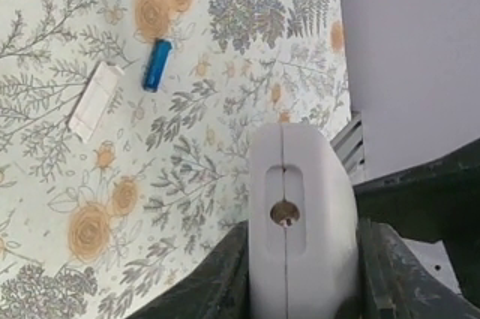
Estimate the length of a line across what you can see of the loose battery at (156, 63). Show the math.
Physical size ~ 4.3 cm
Edge pixels: (148, 90), (165, 39)
Apparent size = sqrt((165 - 148)**2 + (90 - 39)**2) = 54 px
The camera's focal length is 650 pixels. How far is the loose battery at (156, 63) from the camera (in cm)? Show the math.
Depth = focal length * physical size / apparent size = 650 * 4.3 / 54 = 51.8 cm
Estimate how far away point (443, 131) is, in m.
0.887
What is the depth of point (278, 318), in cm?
10.8
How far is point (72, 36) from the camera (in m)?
0.428
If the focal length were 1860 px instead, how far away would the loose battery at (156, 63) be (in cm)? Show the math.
Depth = focal length * physical size / apparent size = 1860 * 4.3 / 54 = 148.1 cm
